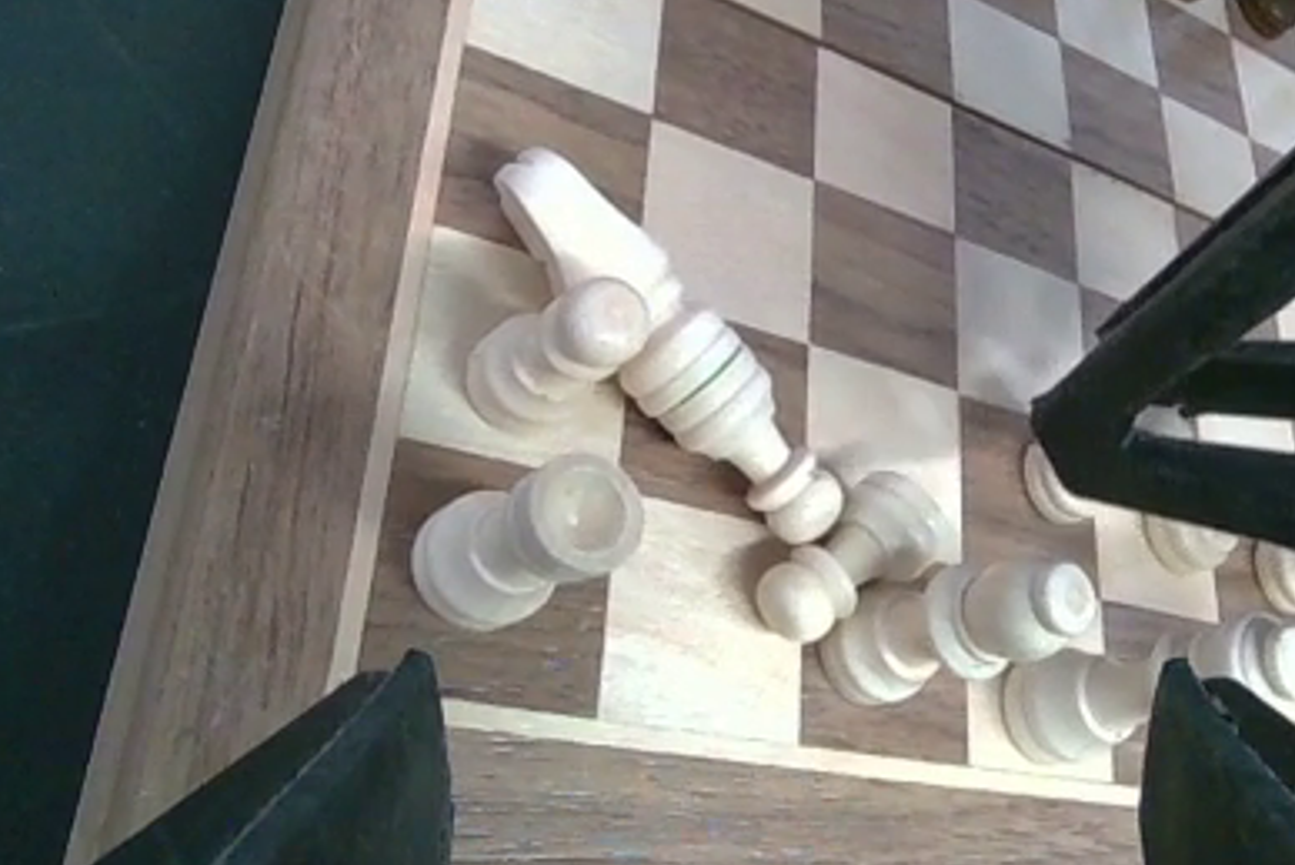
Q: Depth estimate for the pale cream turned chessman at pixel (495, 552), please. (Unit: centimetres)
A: Estimated at 14.6 cm.
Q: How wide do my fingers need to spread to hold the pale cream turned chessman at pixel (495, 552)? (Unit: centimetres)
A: I'd estimate 1.1 cm.
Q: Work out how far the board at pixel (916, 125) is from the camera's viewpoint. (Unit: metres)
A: Roughly 0.237 m.
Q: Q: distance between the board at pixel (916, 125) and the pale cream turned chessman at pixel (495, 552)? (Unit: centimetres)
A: Looks like 12.2 cm.
